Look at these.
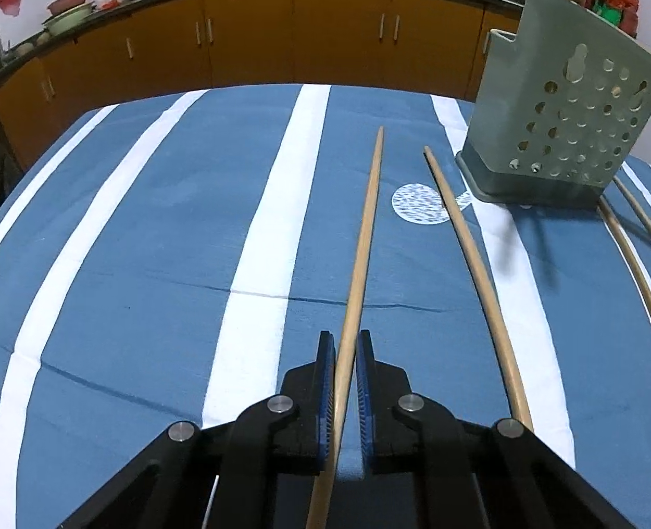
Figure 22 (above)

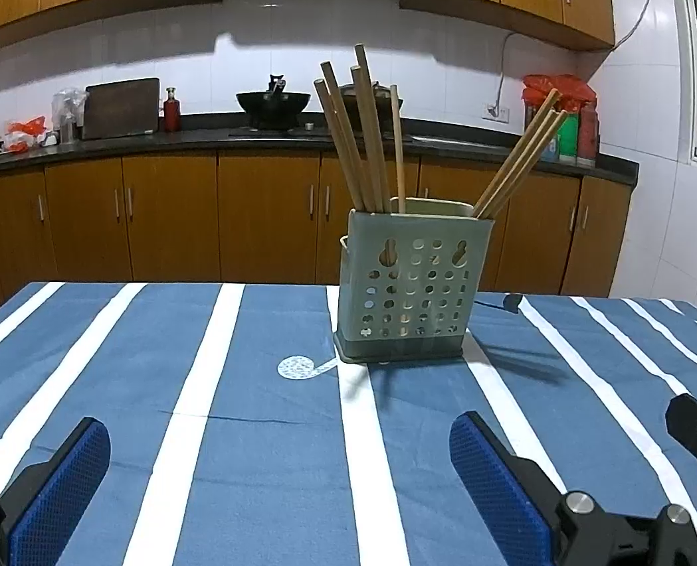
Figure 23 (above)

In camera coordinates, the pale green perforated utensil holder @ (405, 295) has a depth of 14 in.
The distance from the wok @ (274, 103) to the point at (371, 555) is 62 in.
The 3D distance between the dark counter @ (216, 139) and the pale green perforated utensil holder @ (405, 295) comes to 50 in.
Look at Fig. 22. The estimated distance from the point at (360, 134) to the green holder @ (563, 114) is 6 in.
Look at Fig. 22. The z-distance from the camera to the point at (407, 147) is 9 in.
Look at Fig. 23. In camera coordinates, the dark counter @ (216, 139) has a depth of 54 in.
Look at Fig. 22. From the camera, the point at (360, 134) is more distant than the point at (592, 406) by 5 in.
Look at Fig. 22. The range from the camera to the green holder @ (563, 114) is 5 in.
